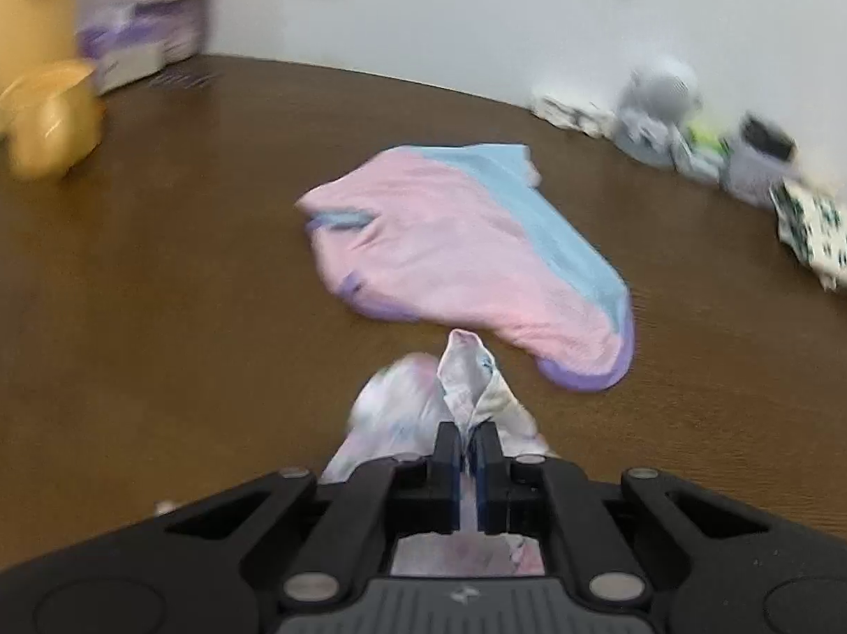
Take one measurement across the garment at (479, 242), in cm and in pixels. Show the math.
Actual size ≈ 22.9 cm
Edges: (322, 185), (629, 297)
Size in the image = √((629 − 322)² + (297 − 185)²) = 327 px
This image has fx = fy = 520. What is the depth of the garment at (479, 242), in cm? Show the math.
Distance from the camera = focal length × actual size / size in the image = 520 × 22.9 / 327 = 36.4 cm
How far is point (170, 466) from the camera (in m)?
0.20
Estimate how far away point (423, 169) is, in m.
0.38
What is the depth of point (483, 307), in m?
0.31
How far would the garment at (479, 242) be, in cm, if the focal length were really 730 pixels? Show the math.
Distance from the camera = focal length × actual size / size in the image = 730 × 22.9 / 327 = 51.1 cm
